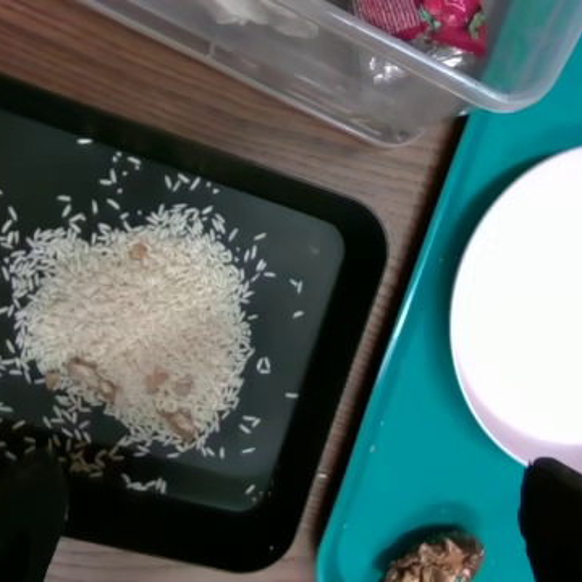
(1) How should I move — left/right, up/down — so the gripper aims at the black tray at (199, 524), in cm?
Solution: Just 5.0 cm left and 15.7 cm down.
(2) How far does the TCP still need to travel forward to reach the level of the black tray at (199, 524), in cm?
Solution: Still 12.2 cm.
